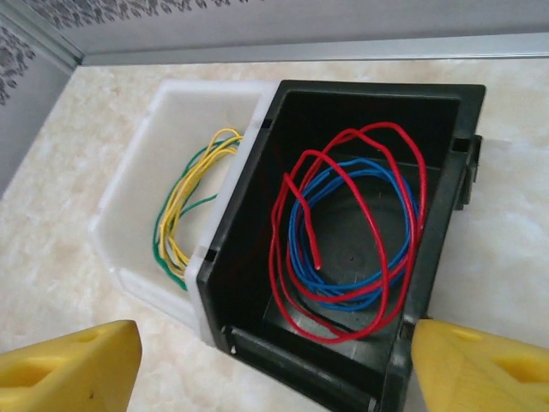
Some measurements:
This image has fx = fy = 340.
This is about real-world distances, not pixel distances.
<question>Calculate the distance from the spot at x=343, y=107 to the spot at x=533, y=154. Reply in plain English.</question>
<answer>The direct distance between the spot at x=343, y=107 and the spot at x=533, y=154 works out to 127 millimetres.</answer>
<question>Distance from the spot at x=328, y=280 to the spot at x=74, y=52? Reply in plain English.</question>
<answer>As the crow flies, the spot at x=74, y=52 to the spot at x=328, y=280 is 624 millimetres.</answer>
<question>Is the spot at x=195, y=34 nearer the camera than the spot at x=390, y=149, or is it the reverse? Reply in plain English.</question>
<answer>Of the spot at x=195, y=34 and the spot at x=390, y=149, the one in front from the camera's view is the spot at x=390, y=149.</answer>
